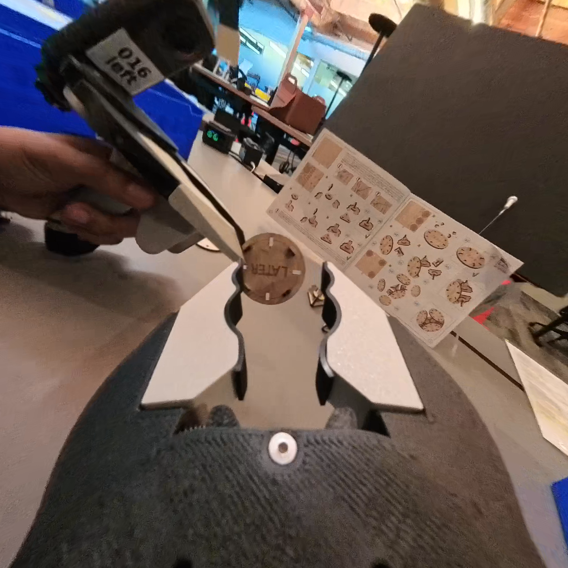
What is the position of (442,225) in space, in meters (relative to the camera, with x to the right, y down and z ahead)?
(0.241, -0.089, 0.363)

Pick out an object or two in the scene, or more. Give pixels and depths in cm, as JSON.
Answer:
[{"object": "propped instruction sheet", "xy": [399, 245], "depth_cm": 38.4}]

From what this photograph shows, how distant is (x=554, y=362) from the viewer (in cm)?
282.5

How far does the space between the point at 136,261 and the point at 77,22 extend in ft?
0.549

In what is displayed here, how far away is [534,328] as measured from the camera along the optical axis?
3.549 metres

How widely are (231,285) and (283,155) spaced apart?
13.420 ft

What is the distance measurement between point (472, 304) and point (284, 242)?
0.336m

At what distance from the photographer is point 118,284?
8.19 inches

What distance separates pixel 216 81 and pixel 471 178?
2723 millimetres

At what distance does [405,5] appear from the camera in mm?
4194

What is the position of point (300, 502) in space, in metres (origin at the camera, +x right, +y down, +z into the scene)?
(0.003, 0.039, 0.043)

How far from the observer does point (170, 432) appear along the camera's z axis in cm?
5.6

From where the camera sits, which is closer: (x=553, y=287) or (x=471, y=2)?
(x=553, y=287)

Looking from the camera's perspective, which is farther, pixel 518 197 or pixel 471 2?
pixel 471 2

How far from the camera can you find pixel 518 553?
0.040 metres

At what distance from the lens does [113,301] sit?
0.194m

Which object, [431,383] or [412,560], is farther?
[431,383]

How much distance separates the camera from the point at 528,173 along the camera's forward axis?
1.132ft
